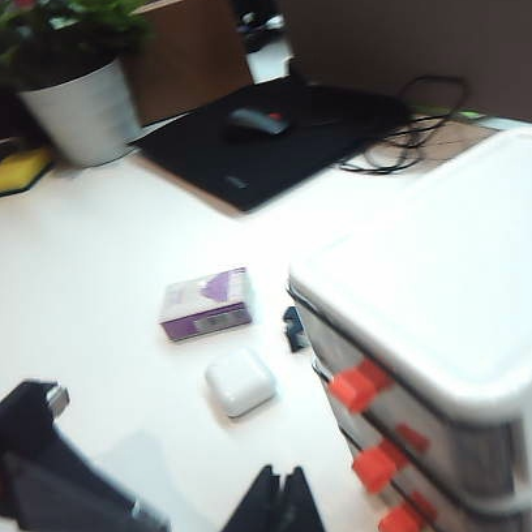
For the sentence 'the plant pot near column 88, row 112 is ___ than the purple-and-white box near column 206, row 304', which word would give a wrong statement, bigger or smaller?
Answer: Smaller.
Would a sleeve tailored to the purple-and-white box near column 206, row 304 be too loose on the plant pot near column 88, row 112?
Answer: No.
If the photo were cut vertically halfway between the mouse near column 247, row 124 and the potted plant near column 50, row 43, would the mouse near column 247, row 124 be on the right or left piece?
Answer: Right.
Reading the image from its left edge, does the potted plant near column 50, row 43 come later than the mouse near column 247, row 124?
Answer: No.
